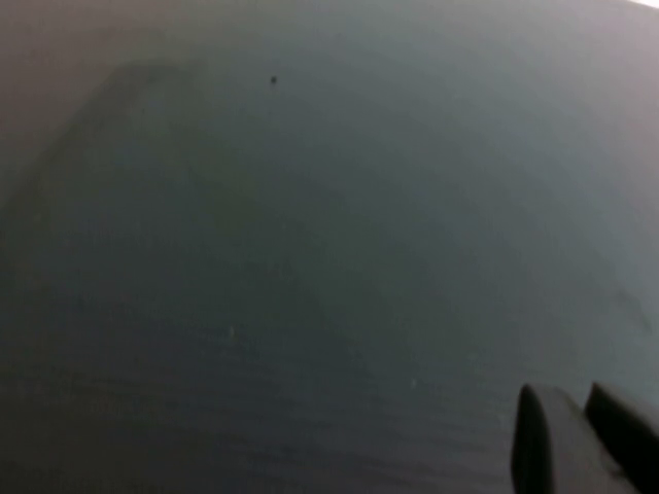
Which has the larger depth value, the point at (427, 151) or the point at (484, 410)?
point at (427, 151)

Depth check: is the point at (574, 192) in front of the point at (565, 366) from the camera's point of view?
No

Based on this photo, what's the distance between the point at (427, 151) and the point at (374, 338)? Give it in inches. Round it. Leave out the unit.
4

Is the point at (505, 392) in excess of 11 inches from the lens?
No

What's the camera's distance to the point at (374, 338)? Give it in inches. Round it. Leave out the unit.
6

